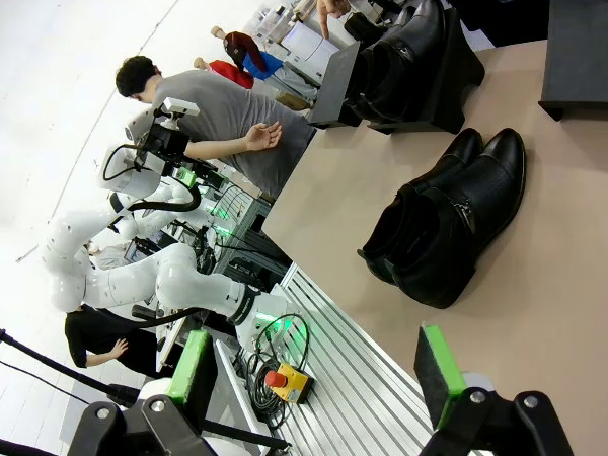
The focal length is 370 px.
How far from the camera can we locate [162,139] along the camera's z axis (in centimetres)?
65.6

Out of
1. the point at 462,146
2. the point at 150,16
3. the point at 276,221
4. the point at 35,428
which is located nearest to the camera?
the point at 462,146

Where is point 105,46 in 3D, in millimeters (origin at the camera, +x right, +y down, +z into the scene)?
(-1985, -1843, 2994)

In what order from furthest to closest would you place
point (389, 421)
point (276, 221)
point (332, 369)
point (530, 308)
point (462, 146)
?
point (276, 221) → point (332, 369) → point (389, 421) → point (462, 146) → point (530, 308)

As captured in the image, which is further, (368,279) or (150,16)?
(150,16)

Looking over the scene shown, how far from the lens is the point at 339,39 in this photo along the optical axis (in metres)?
3.17

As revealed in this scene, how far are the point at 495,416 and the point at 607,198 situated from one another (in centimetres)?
37.0

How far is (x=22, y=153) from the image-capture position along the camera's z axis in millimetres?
2963

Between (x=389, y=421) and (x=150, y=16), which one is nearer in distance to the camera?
(x=389, y=421)

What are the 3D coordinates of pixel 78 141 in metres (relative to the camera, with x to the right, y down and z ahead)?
(-2.287, -0.894, 3.169)

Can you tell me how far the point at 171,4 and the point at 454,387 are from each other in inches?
159.50

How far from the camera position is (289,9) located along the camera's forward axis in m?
3.29

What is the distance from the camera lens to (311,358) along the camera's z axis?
883 millimetres

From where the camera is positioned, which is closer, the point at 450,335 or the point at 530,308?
the point at 530,308

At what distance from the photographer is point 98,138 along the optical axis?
322.4 cm

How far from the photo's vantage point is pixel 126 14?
2969 millimetres

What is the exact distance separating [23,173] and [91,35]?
5.201 ft

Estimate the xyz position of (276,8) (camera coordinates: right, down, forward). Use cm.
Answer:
(-29.2, -232.2, 339.6)

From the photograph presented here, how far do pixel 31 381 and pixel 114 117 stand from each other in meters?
2.55

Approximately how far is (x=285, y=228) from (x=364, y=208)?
14.18 inches

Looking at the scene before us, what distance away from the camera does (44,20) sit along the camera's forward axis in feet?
8.71

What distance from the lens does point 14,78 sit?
2.71 metres

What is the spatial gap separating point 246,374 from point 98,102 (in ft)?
10.81
